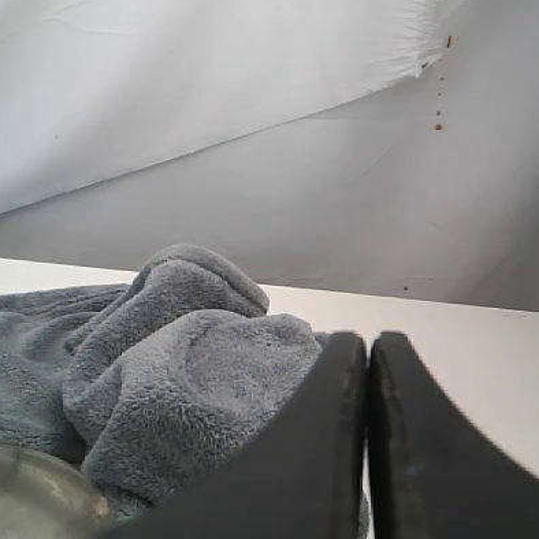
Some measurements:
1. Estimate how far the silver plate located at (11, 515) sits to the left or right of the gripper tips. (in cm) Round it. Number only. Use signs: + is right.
-19
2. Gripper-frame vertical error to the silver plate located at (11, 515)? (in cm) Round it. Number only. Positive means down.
21
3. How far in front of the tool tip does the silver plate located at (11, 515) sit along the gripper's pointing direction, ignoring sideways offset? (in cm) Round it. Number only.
20
